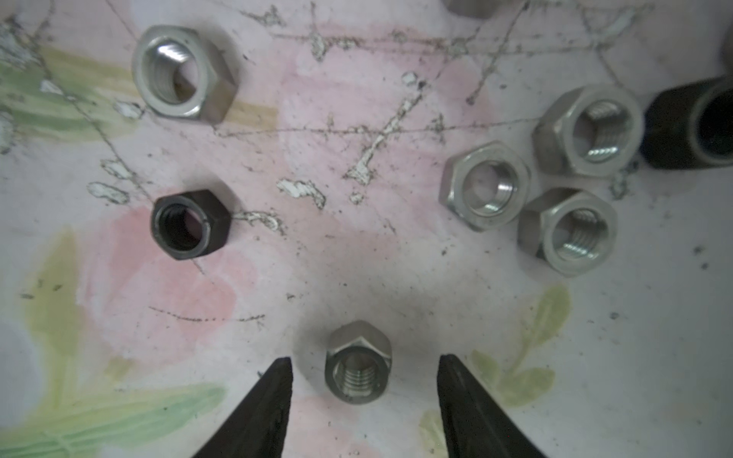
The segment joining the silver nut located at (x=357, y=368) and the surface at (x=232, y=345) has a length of 2.0 inches.
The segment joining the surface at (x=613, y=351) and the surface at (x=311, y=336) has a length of 4.6 inches.
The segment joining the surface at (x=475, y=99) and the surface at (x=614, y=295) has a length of 3.4 inches.
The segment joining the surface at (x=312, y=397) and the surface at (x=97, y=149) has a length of 4.7 inches.
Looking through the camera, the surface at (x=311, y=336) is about 4.0 inches away.
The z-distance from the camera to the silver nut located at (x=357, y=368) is 3.9 inches.
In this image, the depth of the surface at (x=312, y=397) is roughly 4.2 inches.
